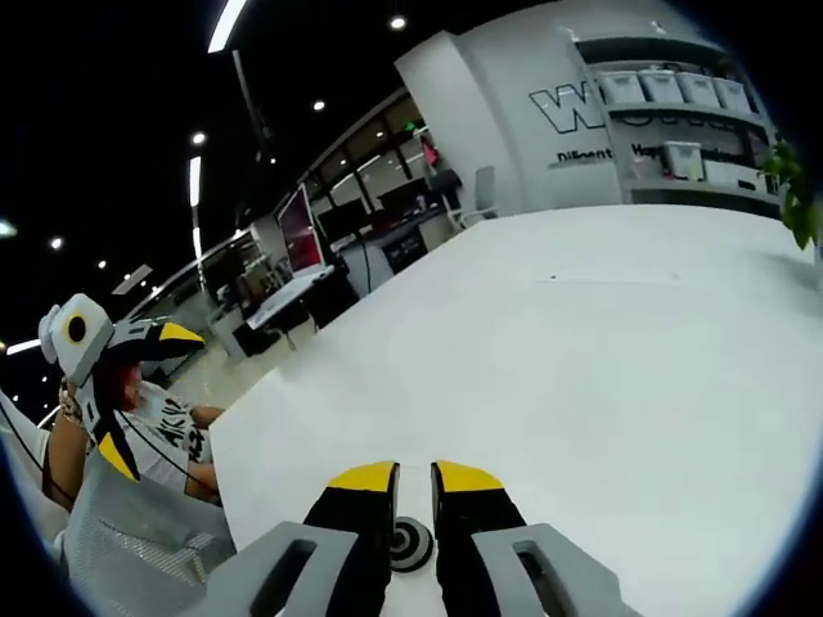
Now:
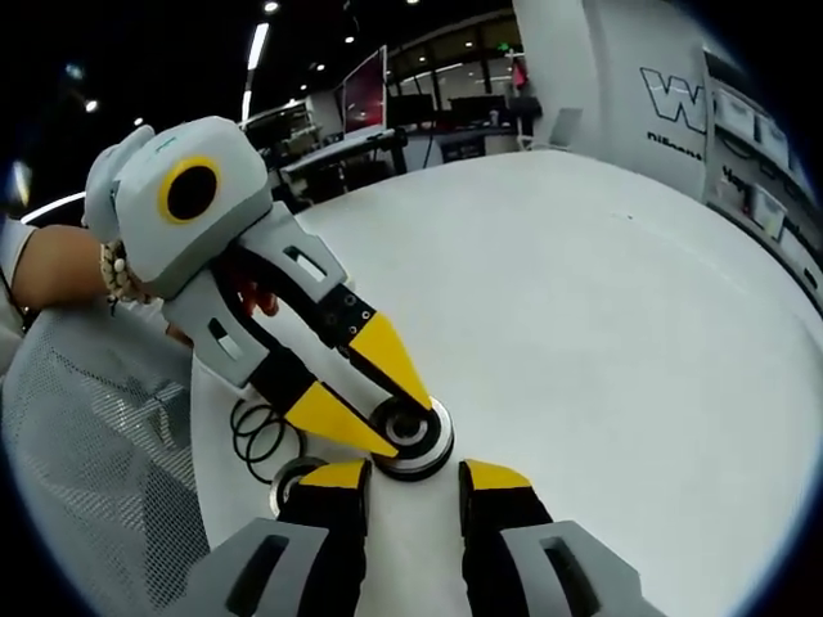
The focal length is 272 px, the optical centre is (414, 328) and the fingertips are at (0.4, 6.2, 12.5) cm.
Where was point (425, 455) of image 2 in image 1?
[412, 556]
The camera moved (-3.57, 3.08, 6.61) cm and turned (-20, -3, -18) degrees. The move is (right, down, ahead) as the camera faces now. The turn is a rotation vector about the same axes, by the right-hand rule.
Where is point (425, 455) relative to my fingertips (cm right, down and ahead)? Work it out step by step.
Same point in image 1: (412, 556)
Lens distortion: too large to triangulate
Depth by eye: about 11.3 cm
Right of the camera: about 0.5 cm
Down from the camera: about 5.7 cm
From the fingertips = (right, down, depth) - fingertips = (0.5, 5.7, 11.3) - (0.4, 6.2, 12.5) = (0.1, -0.5, -1.2) cm
Is that point where the fingertips would close? yes
